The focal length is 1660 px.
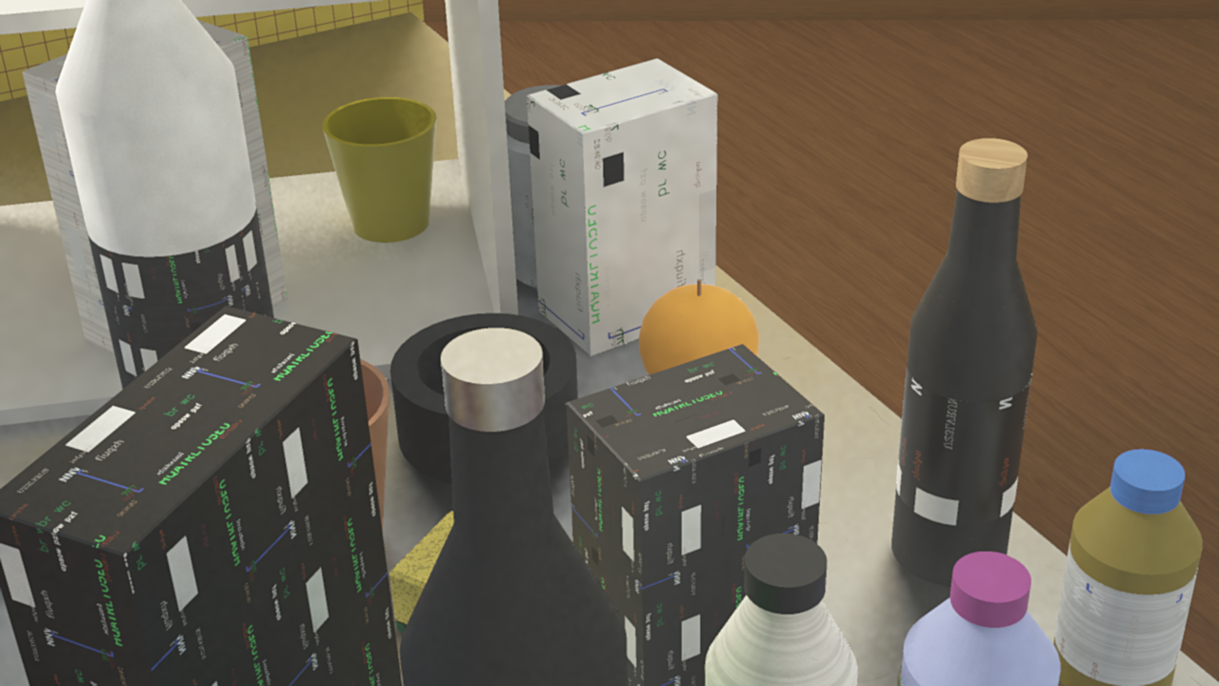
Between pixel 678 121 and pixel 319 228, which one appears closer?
pixel 678 121

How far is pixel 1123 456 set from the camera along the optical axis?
74.1cm

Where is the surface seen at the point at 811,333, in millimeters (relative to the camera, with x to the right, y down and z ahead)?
(265, -12, 2171)

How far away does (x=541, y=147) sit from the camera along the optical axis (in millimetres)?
1001

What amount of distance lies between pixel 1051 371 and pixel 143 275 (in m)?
1.47

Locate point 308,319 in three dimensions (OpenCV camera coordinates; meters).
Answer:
(-0.193, -0.015, 1.059)

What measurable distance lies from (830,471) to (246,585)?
40.6 centimetres

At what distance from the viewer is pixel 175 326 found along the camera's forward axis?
34.00 inches

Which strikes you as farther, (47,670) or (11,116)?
(11,116)

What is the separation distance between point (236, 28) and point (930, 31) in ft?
5.98

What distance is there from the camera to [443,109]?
1344mm

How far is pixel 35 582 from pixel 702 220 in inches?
21.49

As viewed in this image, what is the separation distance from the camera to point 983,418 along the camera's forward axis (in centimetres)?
79.0

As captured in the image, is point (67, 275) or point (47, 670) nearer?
point (47, 670)

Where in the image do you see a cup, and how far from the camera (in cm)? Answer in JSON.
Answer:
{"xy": [384, 171], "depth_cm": 110.1}

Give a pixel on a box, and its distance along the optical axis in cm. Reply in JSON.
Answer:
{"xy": [689, 497], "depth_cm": 69.2}

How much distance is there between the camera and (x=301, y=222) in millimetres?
1167

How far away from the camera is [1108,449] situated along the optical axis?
1947 millimetres

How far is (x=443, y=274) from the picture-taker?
1102 mm
